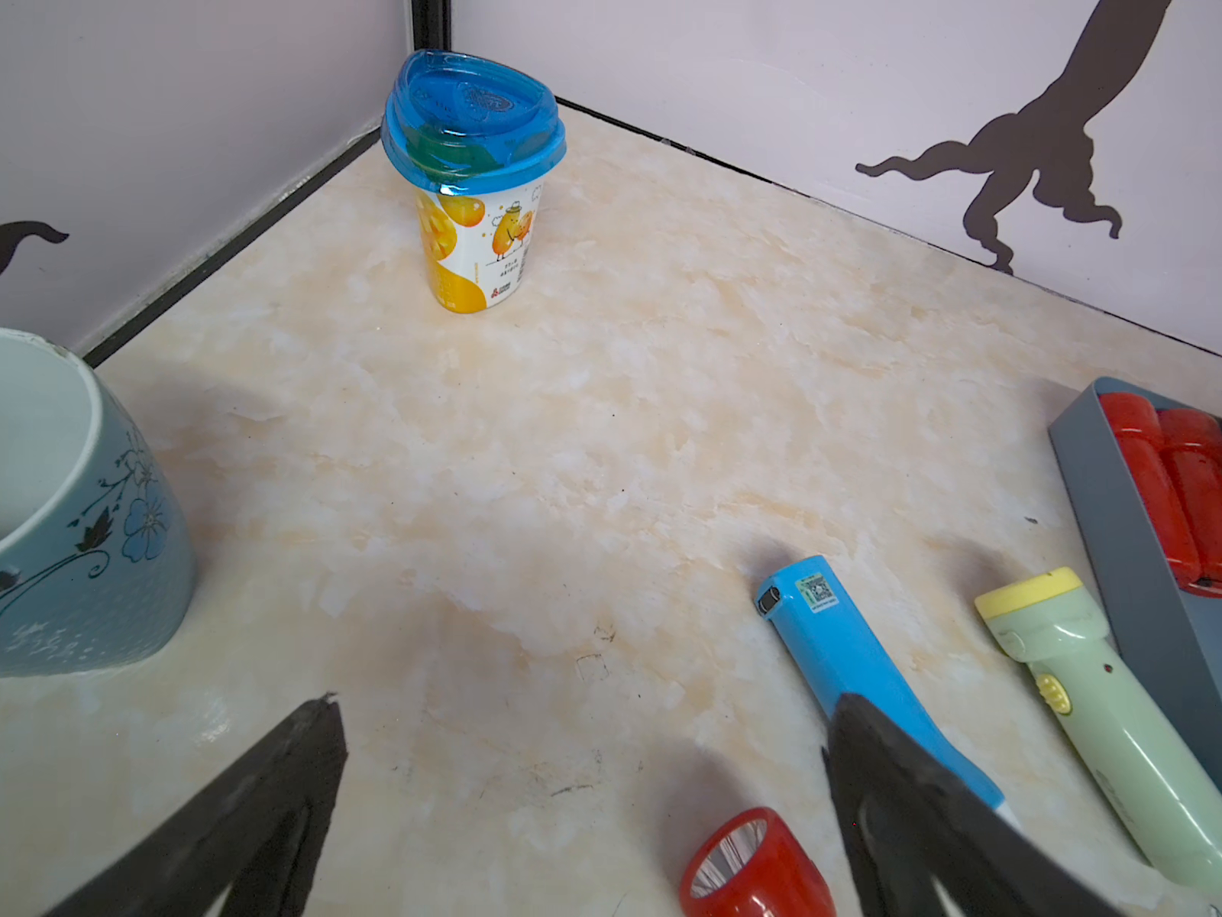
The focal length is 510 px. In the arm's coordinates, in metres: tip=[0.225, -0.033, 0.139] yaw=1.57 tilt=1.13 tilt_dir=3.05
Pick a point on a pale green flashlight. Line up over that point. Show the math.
Pale green flashlight: at (1107, 738)
Spot straight below the gripper: (515, 798)
Gap right in the image ~ 0.260 m
Gap up in the image ~ 0.021 m
Image right, in the arm's axes = (cos(yaw), sin(yaw)) = (cos(1.57), sin(1.57)) = (0.001, 1.000)
Image up, in the arm's axes = (-sin(yaw), cos(yaw)) = (-1.000, 0.001)
Move = gap right * image right + gap up * image up = 0.260 * (0.001, 1.000) + 0.021 * (-1.000, 0.001) = (-0.021, 0.260) m
New position = tip + move = (0.225, -0.033) + (-0.021, 0.260) = (0.204, 0.227) m
Distance to move = sqrt((-0.021)**2 + 0.260**2) = 0.261 m
Lined up to begin with (within 0.02 m)? 0.261 >= 0.02, so no
